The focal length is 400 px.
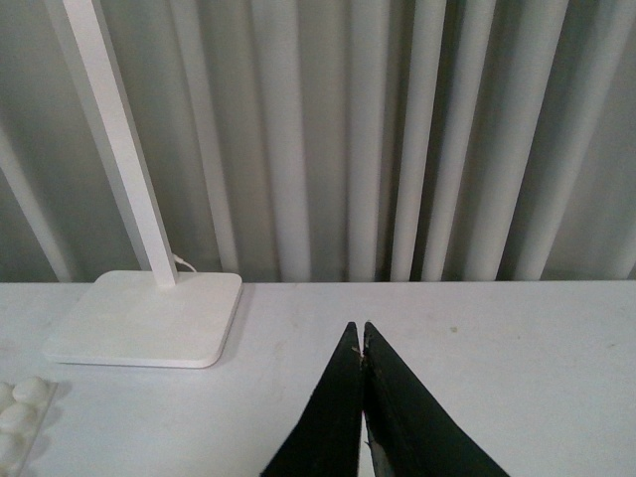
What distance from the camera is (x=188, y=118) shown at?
512 mm

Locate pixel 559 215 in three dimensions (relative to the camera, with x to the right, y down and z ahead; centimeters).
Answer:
(31.3, -3.7, 50.9)

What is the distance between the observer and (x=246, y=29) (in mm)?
449

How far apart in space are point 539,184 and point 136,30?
52.9 cm

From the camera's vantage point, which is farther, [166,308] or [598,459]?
[166,308]

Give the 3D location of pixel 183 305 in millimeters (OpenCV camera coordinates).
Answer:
(-174, 80, 509)

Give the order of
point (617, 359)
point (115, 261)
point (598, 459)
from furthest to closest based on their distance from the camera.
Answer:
point (115, 261)
point (617, 359)
point (598, 459)

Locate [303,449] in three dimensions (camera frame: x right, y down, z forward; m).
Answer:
(-0.002, 0.032, 0.061)

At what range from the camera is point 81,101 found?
19.06 inches

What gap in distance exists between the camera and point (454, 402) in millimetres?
402

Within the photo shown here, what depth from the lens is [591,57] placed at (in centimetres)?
42.0

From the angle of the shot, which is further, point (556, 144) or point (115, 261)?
point (115, 261)

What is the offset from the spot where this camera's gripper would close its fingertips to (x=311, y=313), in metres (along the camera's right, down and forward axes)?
(-0.017, 0.070, 0.424)

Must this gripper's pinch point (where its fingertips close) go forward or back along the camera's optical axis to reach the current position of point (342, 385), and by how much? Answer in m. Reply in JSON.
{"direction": "back", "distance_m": 0.025}

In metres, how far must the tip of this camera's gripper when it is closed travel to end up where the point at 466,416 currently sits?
0.353

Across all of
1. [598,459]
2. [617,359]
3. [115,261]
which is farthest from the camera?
[115,261]

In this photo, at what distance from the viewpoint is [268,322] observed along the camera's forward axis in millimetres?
510

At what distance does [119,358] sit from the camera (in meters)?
0.436

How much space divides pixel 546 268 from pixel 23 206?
2.549 feet

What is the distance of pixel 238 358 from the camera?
0.456m

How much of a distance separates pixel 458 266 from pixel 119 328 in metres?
0.473

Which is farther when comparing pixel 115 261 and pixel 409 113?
pixel 115 261

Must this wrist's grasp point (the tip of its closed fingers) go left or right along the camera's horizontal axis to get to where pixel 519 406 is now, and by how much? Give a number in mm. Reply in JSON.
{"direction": "right", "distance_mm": 196}

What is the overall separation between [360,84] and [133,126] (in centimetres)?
25.6

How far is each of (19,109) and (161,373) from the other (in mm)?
388

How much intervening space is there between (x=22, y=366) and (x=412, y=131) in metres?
0.528

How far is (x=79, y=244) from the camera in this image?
2.038ft
